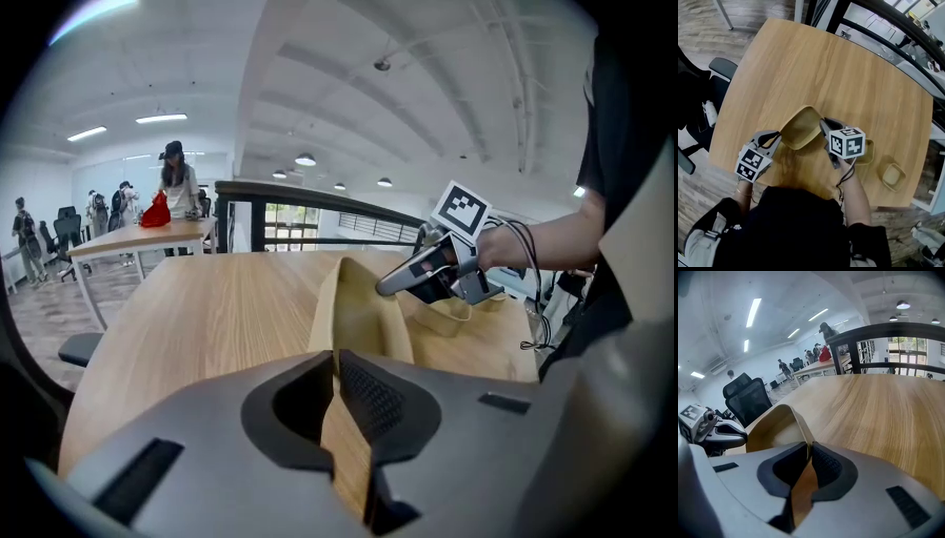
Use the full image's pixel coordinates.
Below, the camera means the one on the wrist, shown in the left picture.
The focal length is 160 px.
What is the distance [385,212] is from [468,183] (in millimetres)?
3613

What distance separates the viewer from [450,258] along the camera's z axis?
18.7 centimetres

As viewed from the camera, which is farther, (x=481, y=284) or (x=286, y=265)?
(x=286, y=265)

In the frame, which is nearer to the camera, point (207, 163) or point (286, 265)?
point (286, 265)

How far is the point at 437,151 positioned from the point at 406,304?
13.429 feet

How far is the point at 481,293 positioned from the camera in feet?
0.574

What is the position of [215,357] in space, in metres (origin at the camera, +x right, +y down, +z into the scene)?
(-0.152, 0.115, 0.162)

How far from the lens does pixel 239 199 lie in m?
0.546

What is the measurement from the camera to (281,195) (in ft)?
1.995

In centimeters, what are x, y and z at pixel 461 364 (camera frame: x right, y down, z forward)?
(21.7, 16.4, 20.2)

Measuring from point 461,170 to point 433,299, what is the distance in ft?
14.199

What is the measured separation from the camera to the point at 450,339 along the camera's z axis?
10.19 inches

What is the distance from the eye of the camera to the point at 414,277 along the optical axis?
0.661 ft

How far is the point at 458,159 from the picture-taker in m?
2.650

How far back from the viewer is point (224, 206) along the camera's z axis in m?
0.530

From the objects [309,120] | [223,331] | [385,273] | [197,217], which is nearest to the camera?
[223,331]

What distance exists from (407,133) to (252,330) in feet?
12.577

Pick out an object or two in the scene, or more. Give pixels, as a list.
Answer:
- thin wall (364, 315)
